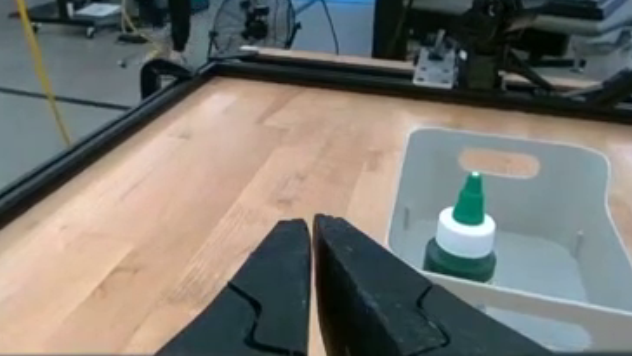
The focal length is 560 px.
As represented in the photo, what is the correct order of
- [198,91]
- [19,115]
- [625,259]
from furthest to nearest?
[19,115], [198,91], [625,259]

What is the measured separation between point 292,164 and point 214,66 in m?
0.297

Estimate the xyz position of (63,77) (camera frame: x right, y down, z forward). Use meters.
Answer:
(-1.474, -0.583, 3.107)

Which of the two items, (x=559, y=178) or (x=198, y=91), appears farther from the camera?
(x=198, y=91)

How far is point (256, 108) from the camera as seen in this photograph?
0.695 meters

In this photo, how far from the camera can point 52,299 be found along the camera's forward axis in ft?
1.196

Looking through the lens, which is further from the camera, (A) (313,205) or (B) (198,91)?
(B) (198,91)

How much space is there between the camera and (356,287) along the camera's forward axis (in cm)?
8.0

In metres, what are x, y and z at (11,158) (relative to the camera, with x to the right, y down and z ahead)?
(-1.253, -0.074, 2.189)

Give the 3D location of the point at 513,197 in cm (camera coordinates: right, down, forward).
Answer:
(15.6, 1.4, 47.0)

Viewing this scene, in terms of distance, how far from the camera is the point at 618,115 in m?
0.720

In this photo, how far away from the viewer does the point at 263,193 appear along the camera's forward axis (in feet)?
1.675

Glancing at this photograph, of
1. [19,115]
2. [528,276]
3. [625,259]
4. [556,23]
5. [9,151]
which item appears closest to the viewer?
[625,259]

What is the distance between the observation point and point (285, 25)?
11.126ft

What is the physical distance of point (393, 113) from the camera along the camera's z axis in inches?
27.91

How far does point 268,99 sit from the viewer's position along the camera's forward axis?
2.371ft

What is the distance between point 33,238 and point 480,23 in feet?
1.853

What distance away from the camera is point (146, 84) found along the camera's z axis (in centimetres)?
76.8

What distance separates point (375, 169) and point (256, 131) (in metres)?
0.149

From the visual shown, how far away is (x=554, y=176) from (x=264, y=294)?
0.417 m

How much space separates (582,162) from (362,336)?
0.388 metres

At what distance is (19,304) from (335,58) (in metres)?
0.634

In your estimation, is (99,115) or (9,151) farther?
(99,115)
